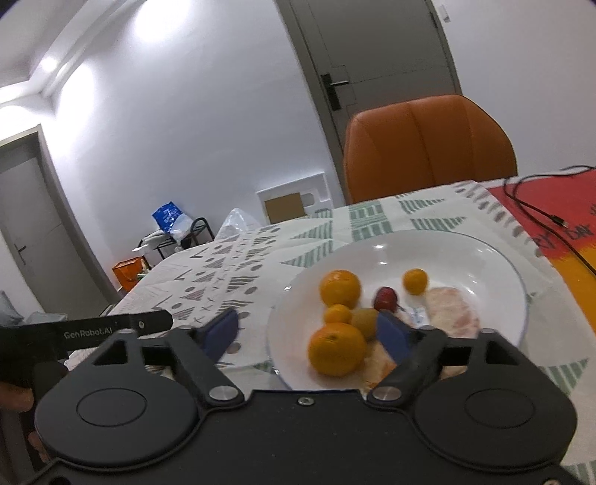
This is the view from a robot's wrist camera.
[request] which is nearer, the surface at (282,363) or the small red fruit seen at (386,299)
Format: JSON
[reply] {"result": "surface at (282,363)"}
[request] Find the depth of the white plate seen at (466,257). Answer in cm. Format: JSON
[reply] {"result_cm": 22.4}
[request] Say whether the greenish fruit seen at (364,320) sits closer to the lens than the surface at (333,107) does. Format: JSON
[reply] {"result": true}
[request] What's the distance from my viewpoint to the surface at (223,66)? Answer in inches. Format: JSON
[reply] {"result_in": 56.1}
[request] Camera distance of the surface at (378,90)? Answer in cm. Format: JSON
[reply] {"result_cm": 138.8}
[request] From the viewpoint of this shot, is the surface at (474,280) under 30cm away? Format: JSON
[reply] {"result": true}
